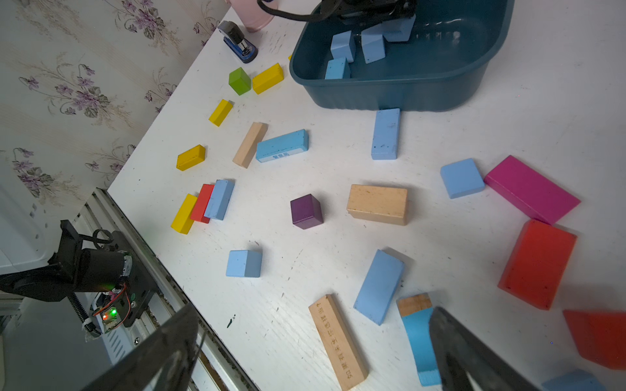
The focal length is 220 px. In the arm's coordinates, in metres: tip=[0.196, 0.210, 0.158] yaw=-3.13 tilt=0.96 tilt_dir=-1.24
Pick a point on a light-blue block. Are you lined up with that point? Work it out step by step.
Light-blue block: pixel (381, 282)
Going straight down, the gripper lands at: (373, 310)
Error right in the image ≈ 0.010 m
Error up in the image ≈ 0.023 m
Image right, in the arm's axes = (cos(yaw), sin(yaw)) = (cos(-3.13), sin(-3.13)) = (-1.000, -0.012)
Image up, in the arm's axes = (-sin(yaw), cos(yaw)) = (0.012, -1.000)
Move = error right · image right + error up · image up = 0.010 · (-1.000, -0.012) + 0.023 · (0.012, -1.000) = (-0.010, -0.023) m
Goal = tip + move = (0.196, 0.210) + (-0.010, -0.023) = (0.186, 0.187) m
Distance to move = √((-0.010)² + (-0.023)²) = 0.025 m
Lined up (within 0.02 m)? 0.025 ≥ 0.02, so no
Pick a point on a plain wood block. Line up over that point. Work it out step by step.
Plain wood block: pixel (350, 372)
Going straight down, the gripper lands at: (373, 310)
Error right in the image ≈ -0.026 m
Error up in the image ≈ -0.049 m
Image right, in the arm's axes = (cos(yaw), sin(yaw)) = (cos(-3.13), sin(-3.13)) = (-1.000, -0.012)
Image up, in the arm's axes = (-sin(yaw), cos(yaw)) = (0.012, -1.000)
Move = error right · image right + error up · image up = -0.026 · (-1.000, -0.012) + (-0.049) · (0.012, -1.000) = (0.025, 0.049) m
Goal = tip + move = (0.196, 0.210) + (0.025, 0.049) = (0.221, 0.259) m
Distance to move = √(0.025² + 0.049²) = 0.055 m
Lined up before the move (within 0.02 m)? 0.055 ≥ 0.02, so no
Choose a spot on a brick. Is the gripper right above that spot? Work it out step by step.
Brick: pixel (527, 189)
Going straight down, the gripper lands at: (373, 310)
Error right in the image ≈ 0.143 m
Error up in the image ≈ 0.093 m
Image right, in the arm's axes = (cos(yaw), sin(yaw)) = (cos(-3.13), sin(-3.13)) = (-1.000, -0.012)
Image up, in the arm's axes = (-sin(yaw), cos(yaw)) = (0.012, -1.000)
Move = error right · image right + error up · image up = 0.143 · (-1.000, -0.012) + 0.093 · (0.012, -1.000) = (-0.142, -0.095) m
Goal = tip + move = (0.196, 0.210) + (-0.142, -0.095) = (0.054, 0.115) m
Distance to move = √((-0.142)² + (-0.095)²) = 0.171 m
Lined up (within 0.02 m)? 0.171 ≥ 0.02, so no
